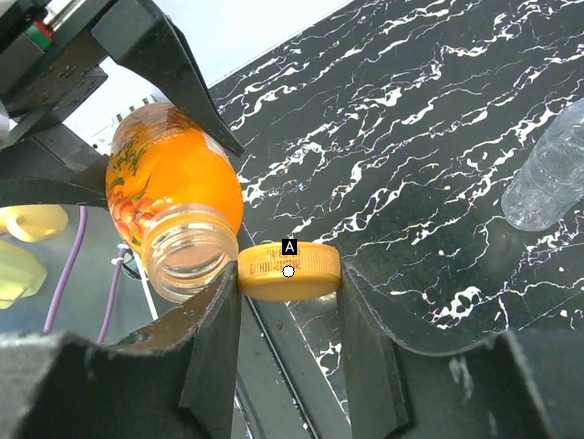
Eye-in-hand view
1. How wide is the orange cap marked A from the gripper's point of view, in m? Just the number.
0.038
